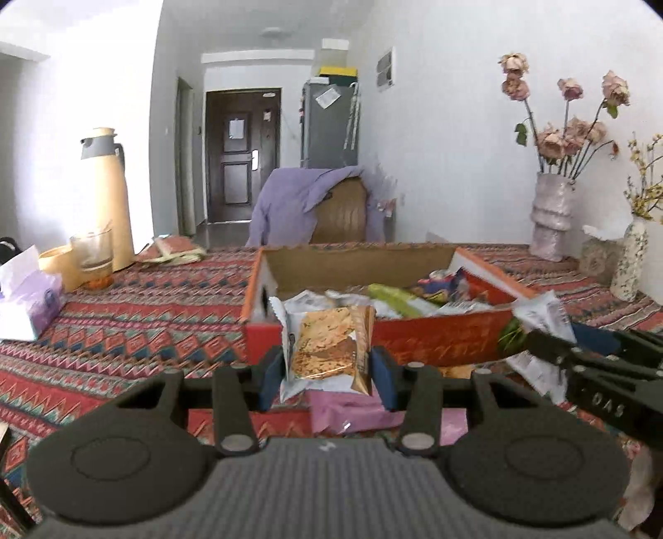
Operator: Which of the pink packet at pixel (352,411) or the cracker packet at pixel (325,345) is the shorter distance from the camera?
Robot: The cracker packet.
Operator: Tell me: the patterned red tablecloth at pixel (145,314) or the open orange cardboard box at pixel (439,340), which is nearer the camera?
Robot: The open orange cardboard box.
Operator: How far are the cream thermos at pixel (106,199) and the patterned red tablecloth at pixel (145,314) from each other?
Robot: About 30.3 centimeters.
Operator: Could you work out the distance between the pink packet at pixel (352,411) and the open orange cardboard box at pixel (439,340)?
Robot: About 11.6 centimeters.
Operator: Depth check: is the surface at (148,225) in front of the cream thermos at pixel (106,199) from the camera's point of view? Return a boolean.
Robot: False
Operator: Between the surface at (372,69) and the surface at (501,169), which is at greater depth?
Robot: The surface at (372,69).
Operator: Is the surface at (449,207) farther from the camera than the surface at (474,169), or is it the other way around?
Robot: The surface at (449,207).
